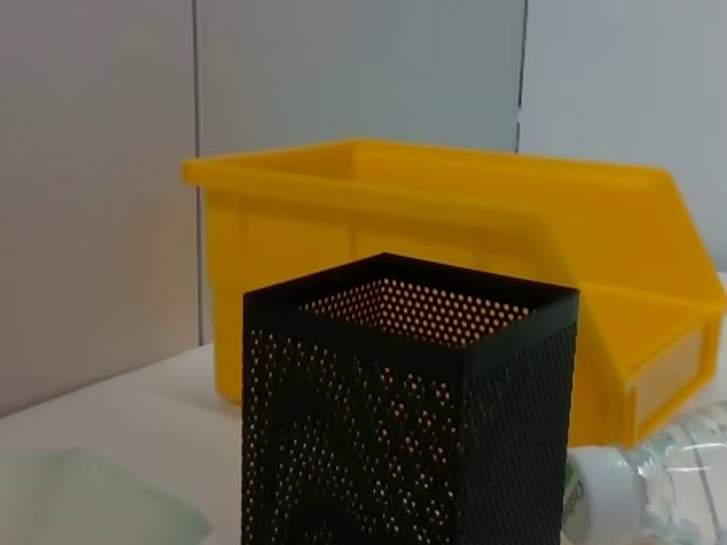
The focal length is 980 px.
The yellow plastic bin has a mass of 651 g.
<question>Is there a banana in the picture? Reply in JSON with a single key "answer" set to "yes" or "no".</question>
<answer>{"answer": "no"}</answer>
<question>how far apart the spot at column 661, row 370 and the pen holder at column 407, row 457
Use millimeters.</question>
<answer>About 181 mm</answer>
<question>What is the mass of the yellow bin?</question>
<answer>The yellow bin has a mass of 651 g.</answer>
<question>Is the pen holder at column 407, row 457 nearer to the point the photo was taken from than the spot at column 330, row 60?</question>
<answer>Yes</answer>
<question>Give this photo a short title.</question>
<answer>Black mesh holder and yellow bin</answer>
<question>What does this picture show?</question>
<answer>A black mesh pen holder stands in front of a yellow plastic bin on a white surface, with a clear bottle with a white cap lying to the right and a pale, blurry object at the lower left.</answer>
